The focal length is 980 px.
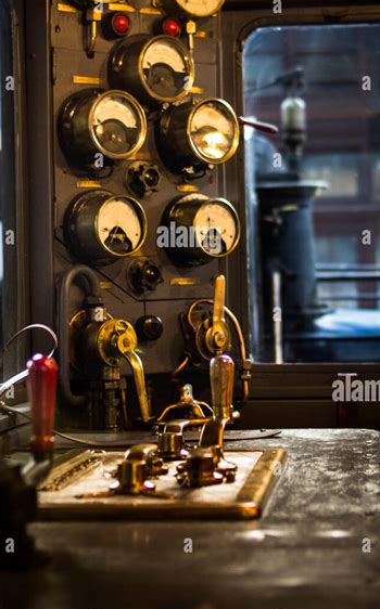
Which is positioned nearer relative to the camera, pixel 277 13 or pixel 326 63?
pixel 277 13

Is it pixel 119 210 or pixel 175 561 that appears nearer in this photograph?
pixel 175 561

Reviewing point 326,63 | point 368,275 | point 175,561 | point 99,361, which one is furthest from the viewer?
point 326,63

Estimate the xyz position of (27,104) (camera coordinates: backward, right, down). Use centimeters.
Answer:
(-341, -57, -70)

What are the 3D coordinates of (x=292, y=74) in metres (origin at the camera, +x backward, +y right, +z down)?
(-8.24, 0.87, -1.96)

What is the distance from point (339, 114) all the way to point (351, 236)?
1822 mm

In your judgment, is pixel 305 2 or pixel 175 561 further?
pixel 305 2

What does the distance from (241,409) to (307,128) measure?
1107cm

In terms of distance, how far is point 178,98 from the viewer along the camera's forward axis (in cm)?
354

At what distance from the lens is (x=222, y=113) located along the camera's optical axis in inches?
143

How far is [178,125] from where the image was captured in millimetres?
3516

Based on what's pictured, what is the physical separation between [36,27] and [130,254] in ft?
2.82

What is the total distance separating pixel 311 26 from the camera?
4105 millimetres

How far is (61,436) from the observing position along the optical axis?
268 cm

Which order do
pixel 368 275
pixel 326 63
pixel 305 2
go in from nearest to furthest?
pixel 305 2, pixel 368 275, pixel 326 63

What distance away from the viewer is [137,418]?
3.22 meters

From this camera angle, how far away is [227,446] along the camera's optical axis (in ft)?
8.41

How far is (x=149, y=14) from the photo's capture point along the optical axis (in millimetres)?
3612

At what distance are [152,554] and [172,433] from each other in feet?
2.48

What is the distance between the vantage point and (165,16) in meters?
3.64

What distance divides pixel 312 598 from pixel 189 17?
9.20 feet

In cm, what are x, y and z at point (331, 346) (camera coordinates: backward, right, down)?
(-712, 103, 30)

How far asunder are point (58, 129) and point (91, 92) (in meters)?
0.18
